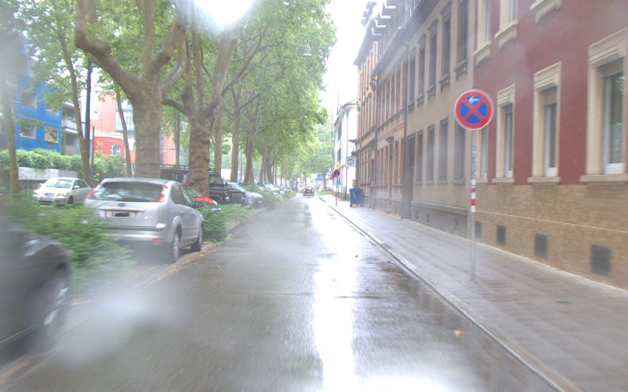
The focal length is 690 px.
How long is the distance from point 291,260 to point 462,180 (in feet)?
25.5

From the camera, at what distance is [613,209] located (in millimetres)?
10152

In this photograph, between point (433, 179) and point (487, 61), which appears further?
point (433, 179)

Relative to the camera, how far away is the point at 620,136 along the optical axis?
10.6 metres

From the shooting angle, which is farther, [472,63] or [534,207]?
[472,63]

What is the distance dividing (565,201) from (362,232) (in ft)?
32.5

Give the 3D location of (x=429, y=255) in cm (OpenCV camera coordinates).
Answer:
(240, 119, 1441)

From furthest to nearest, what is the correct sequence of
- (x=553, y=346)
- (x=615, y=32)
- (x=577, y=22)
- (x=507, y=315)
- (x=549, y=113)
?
(x=549, y=113) → (x=577, y=22) → (x=615, y=32) → (x=507, y=315) → (x=553, y=346)

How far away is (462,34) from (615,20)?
35.5 ft

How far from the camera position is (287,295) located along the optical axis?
9220 mm

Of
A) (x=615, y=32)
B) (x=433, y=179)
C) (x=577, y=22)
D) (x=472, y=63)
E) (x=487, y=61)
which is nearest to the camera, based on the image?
(x=615, y=32)

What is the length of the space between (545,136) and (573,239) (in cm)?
256

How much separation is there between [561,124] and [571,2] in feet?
6.54

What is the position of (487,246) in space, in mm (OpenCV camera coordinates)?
(3997, 1098, 16023)

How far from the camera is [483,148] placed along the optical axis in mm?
18205

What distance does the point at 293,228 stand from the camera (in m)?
22.6

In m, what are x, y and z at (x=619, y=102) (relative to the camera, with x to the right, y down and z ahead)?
(4.74, -1.38, 10.70)

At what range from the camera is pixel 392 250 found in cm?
1611

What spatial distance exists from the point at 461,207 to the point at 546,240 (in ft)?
22.5

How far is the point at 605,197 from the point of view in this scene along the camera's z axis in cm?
1041

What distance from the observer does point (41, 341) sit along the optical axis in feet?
20.2

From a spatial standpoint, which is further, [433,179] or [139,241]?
[433,179]

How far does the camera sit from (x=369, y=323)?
24.8 feet
